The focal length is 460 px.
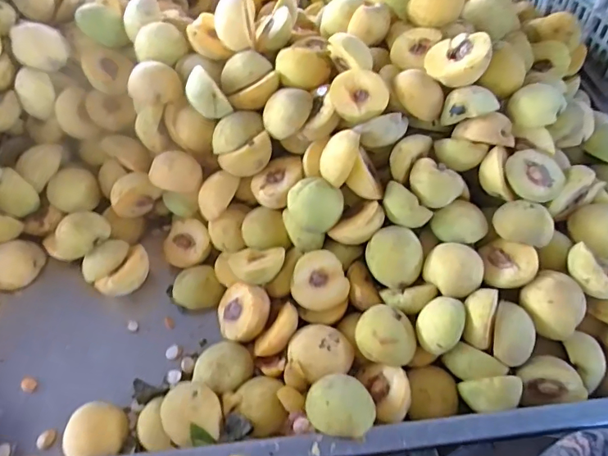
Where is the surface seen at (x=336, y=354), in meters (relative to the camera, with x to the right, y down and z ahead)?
(0.031, 0.121, 0.444)

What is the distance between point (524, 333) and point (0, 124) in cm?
61.7

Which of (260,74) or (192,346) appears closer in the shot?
(192,346)

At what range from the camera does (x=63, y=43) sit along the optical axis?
56.2 centimetres

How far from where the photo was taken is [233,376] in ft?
1.493

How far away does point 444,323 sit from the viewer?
1.445ft

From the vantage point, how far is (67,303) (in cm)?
52.7

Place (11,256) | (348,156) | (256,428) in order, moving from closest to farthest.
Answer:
(256,428)
(348,156)
(11,256)

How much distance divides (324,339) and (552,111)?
1.131 ft

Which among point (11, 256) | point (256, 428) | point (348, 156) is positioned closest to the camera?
point (256, 428)

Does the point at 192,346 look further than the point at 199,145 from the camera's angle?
No

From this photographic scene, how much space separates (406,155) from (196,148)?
244 mm

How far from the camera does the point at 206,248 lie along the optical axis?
543mm

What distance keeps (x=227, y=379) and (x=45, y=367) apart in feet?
0.636

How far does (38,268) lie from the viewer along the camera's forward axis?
1.801ft

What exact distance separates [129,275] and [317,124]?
0.267m

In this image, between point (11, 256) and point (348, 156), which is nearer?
point (348, 156)

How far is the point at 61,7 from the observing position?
2.034 ft

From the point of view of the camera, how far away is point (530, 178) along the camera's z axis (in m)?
0.492

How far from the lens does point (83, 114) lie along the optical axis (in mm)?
577

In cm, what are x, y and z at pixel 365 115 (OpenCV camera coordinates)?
(6.4, -11.9, 48.7)

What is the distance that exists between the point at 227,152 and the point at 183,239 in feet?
0.385

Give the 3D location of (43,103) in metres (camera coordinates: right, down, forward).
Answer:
(-0.314, -0.150, 0.557)
